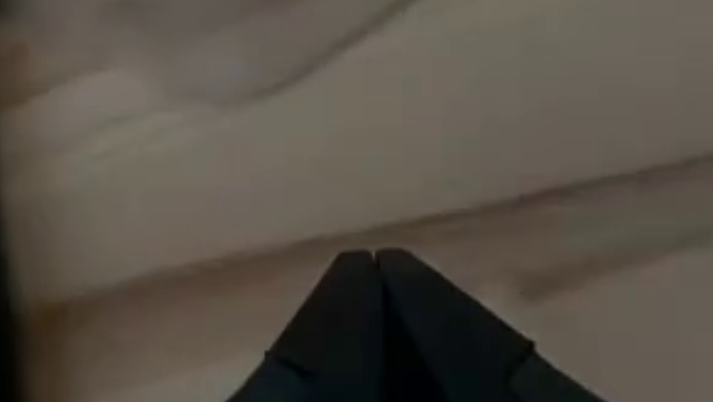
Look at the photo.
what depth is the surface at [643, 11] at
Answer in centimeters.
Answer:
approximately 15.3 centimeters
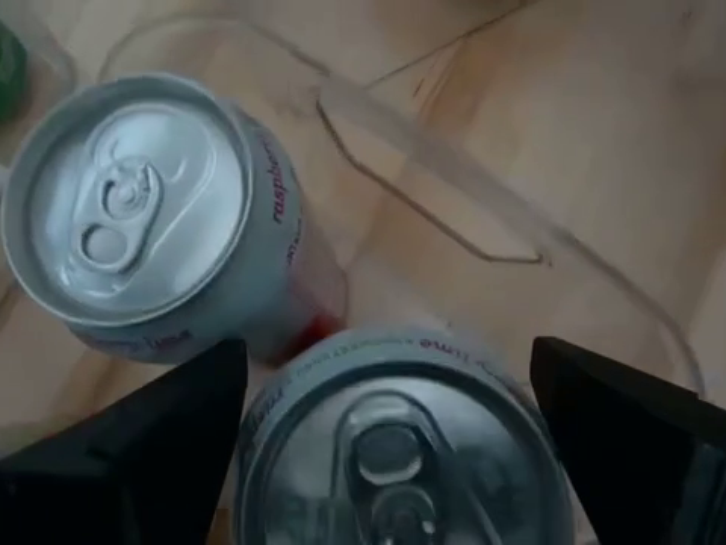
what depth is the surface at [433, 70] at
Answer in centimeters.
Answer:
approximately 24.0 centimeters
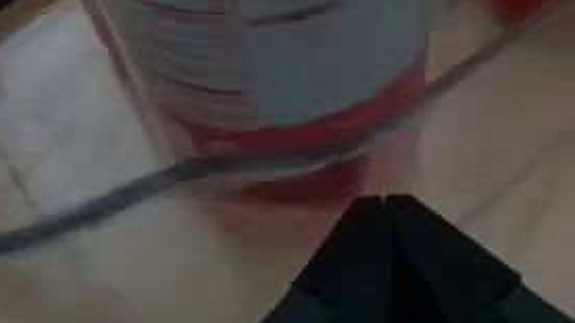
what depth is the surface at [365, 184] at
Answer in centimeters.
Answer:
approximately 17.5 centimeters
